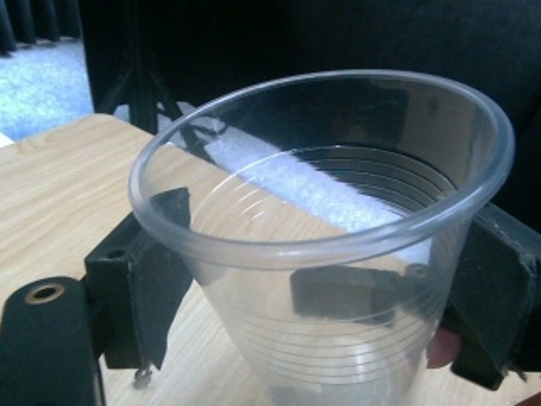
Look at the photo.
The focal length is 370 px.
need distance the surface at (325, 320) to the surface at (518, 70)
98.8 cm
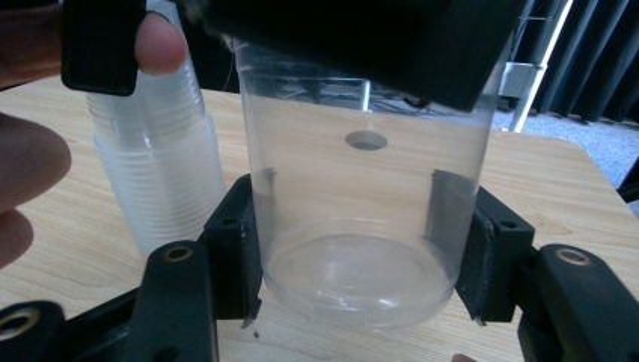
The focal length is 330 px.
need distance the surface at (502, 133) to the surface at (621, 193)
96.6 cm
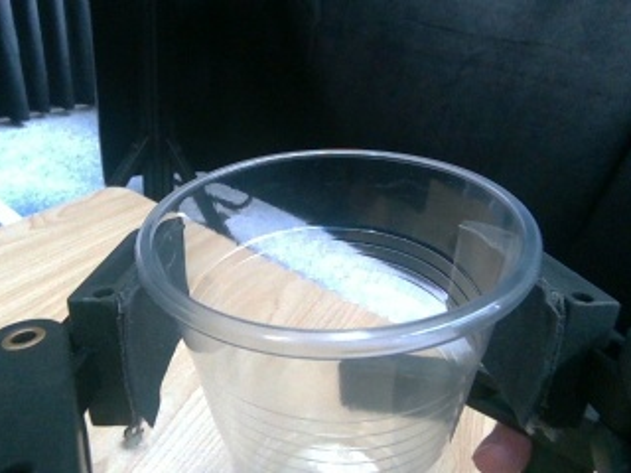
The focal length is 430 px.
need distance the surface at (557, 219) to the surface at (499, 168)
16.1 cm
